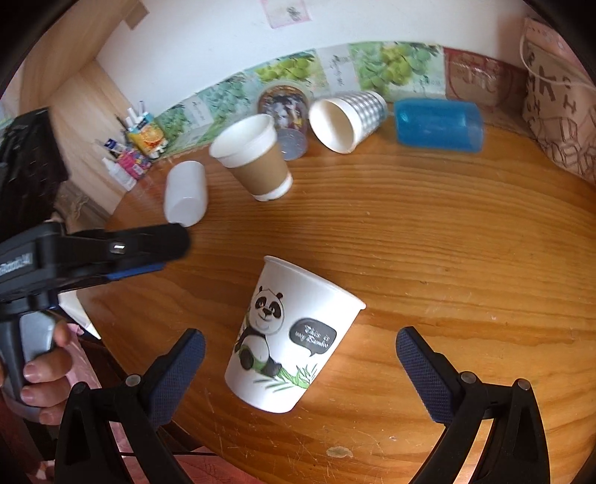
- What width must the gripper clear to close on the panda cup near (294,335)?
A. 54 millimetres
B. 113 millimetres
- A
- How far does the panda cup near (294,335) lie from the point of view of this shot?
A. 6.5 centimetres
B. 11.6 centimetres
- B
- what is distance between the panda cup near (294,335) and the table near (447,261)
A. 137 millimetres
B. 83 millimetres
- A
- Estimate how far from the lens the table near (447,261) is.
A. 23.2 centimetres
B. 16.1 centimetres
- B
